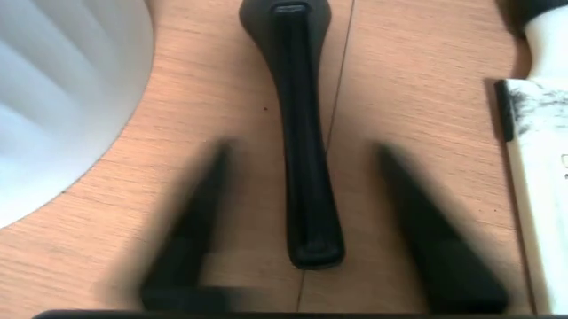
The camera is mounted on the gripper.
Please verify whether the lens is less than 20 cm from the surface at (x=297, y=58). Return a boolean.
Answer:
true
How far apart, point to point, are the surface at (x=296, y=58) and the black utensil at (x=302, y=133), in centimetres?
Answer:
Just about 3.0 cm.
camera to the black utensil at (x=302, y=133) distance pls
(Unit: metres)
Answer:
Depth: 0.107 m.
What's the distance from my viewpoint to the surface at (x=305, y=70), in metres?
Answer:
The camera is 0.112 m from the surface at (x=305, y=70).
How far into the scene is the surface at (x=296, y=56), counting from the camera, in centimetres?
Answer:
Somewhere near 11.4 cm.
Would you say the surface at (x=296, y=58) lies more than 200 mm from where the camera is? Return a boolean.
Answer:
false
